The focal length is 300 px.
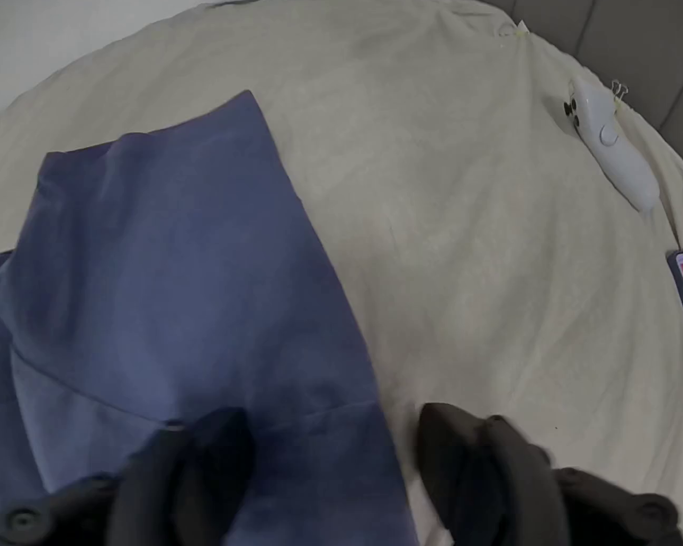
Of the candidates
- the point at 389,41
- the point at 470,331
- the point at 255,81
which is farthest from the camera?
the point at 389,41

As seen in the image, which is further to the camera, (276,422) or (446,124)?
(446,124)

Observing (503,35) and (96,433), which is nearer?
(96,433)

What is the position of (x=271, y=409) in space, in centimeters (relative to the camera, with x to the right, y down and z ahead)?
(-3.7, 7.3, 14.8)

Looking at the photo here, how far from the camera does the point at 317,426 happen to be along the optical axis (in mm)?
143

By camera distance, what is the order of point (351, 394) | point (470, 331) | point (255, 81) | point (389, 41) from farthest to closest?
point (389, 41) → point (255, 81) → point (351, 394) → point (470, 331)

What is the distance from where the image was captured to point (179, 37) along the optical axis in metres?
0.331

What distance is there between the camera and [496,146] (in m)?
0.176

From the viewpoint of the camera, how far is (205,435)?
106 millimetres

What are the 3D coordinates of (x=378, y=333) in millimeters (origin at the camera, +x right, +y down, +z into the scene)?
(15, 24, 119)

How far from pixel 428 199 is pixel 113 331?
215 millimetres

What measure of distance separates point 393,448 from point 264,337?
0.301ft

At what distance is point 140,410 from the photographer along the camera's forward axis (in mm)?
148

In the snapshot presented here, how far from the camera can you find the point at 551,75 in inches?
9.47

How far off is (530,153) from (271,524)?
0.920 ft

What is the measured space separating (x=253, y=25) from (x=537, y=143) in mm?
393

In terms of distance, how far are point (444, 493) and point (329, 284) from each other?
10.8cm

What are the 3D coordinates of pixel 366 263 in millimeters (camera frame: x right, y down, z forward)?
(11, -4, 134)

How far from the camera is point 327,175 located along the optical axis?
6.20 inches

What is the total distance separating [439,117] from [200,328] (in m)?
0.209

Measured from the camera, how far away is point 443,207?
150mm

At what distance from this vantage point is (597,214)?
156mm
